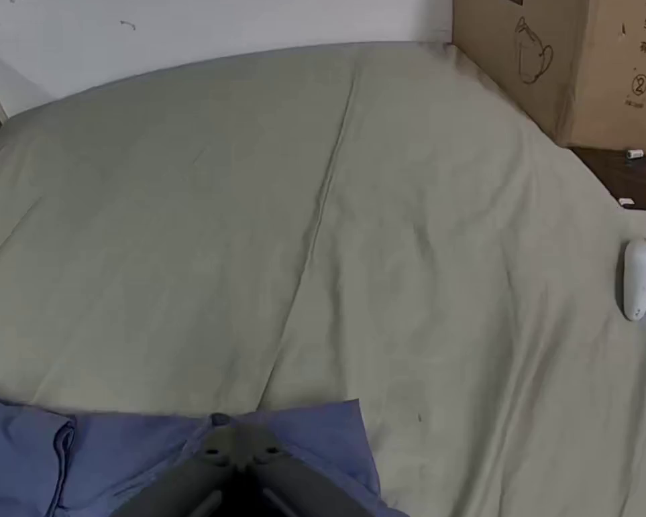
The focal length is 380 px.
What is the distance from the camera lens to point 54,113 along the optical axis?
0.868m

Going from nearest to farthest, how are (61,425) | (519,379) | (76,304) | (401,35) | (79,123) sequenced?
1. (61,425)
2. (519,379)
3. (76,304)
4. (79,123)
5. (401,35)

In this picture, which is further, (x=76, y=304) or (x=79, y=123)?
(x=79, y=123)

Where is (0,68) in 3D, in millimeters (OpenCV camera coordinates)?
(-1038, -679, 854)

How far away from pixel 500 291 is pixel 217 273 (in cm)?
29.9

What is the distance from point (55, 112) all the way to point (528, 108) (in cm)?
120.6

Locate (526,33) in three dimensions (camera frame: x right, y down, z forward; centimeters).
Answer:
(41.5, -42.3, 59.9)

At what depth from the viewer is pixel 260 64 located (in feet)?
2.917

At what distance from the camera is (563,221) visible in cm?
44.2

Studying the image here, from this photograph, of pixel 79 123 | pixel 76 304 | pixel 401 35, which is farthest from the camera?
pixel 401 35

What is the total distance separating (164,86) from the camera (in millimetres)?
851

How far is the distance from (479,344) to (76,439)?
1.196 ft

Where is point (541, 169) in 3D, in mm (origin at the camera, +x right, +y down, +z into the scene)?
(337, -133, 521)

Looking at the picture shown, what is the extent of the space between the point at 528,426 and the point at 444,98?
605 mm

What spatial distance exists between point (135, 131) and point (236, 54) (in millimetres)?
478

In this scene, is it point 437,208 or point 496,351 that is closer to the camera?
point 496,351

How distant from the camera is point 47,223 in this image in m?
0.485

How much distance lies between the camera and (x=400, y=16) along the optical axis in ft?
3.097

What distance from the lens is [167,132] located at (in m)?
0.651

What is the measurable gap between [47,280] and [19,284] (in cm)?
5.2

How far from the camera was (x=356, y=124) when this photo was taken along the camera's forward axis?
0.615m

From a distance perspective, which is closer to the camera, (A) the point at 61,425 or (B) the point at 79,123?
(A) the point at 61,425

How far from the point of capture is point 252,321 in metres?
0.353
